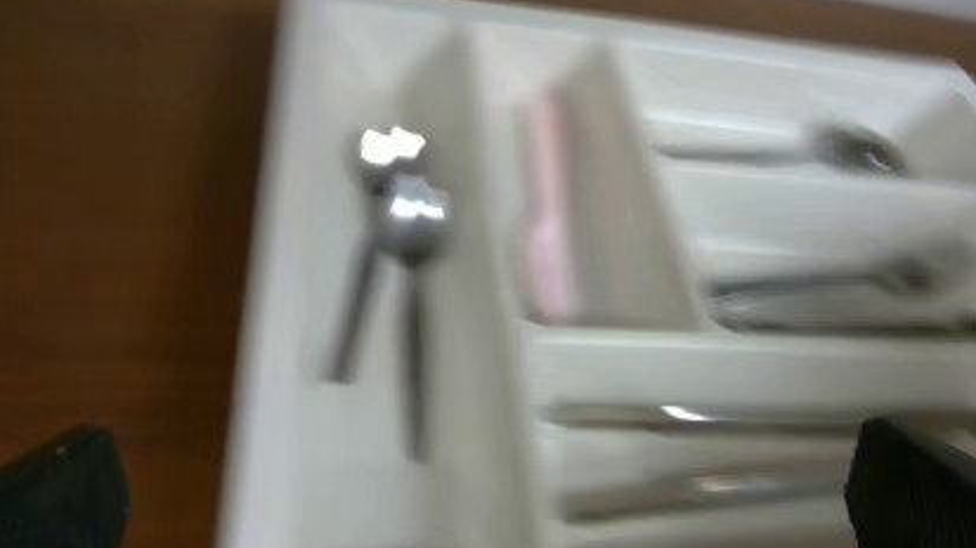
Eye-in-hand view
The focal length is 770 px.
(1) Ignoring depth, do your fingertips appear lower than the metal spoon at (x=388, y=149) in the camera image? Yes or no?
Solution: Yes
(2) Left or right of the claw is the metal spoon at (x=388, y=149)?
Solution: left
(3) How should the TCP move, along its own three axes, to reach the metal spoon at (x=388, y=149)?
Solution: 0.052 m to the left, 0.077 m down, 0.278 m forward
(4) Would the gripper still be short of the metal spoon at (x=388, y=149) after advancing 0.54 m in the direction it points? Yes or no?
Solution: No
